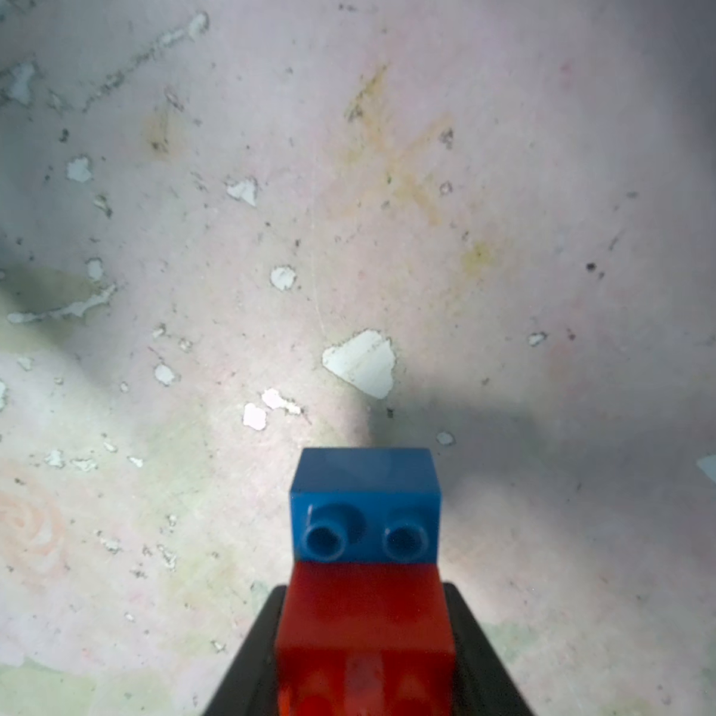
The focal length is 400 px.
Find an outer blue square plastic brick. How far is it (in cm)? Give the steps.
Position in the image: (366, 493)
Edges: (290, 504), (439, 506)
Apparent span = √((439 − 290)² + (506 − 504)²) = 149 px
True span ≈ 3.1 cm
Depth = focal length × true span / apparent span = 400 × 3.1 / 149 = 8.3 cm
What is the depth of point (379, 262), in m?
0.110
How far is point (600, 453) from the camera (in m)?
0.114
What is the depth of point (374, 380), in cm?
11.8
